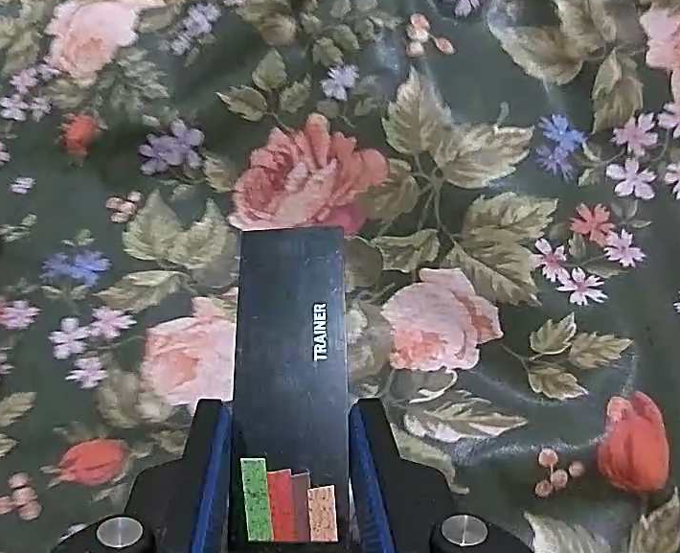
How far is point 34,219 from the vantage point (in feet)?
0.732

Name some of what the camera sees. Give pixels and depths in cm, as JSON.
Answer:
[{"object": "black card", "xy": [291, 351], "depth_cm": 12.3}]

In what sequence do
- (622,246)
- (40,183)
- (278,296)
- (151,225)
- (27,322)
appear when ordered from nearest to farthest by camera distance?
1. (278,296)
2. (622,246)
3. (27,322)
4. (151,225)
5. (40,183)

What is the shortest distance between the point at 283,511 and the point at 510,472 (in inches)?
2.70

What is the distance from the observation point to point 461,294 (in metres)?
0.172

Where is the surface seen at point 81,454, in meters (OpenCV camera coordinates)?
(-0.077, 0.054, 0.161)

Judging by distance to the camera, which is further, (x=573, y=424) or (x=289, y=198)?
(x=289, y=198)

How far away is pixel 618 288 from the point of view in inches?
6.35

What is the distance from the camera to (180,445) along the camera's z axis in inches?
6.36

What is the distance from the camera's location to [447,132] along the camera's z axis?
0.594 ft

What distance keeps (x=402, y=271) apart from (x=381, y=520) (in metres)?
0.110

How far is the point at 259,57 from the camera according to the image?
21.3 centimetres

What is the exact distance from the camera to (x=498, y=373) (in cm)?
16.0

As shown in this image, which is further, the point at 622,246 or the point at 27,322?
the point at 27,322

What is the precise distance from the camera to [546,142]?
0.178 meters

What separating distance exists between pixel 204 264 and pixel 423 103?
92 millimetres

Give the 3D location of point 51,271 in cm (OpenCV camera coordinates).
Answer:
(-10.9, -0.2, 20.5)

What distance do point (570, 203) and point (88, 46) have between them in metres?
0.219
